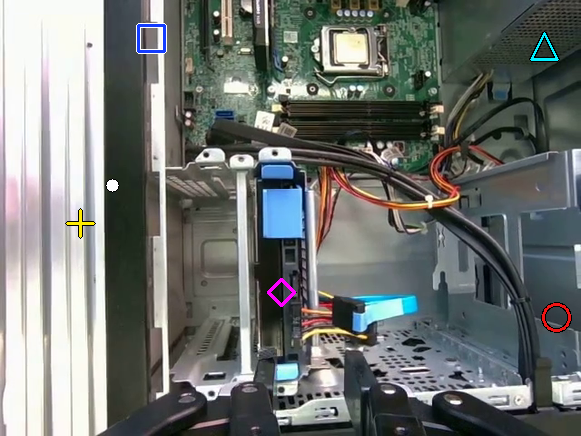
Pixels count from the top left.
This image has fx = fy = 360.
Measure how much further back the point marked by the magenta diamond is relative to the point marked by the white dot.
approximately 2.6 cm
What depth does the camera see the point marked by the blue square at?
approximately 17.7 cm
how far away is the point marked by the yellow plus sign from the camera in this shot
approximately 33.5 cm
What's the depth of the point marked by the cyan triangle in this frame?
approximately 29.4 cm
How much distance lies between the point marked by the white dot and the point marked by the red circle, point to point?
approximately 31.5 cm
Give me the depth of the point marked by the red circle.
approximately 26.8 cm
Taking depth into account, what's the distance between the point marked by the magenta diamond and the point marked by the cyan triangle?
approximately 29.9 cm
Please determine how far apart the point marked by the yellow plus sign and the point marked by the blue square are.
approximately 22.4 cm
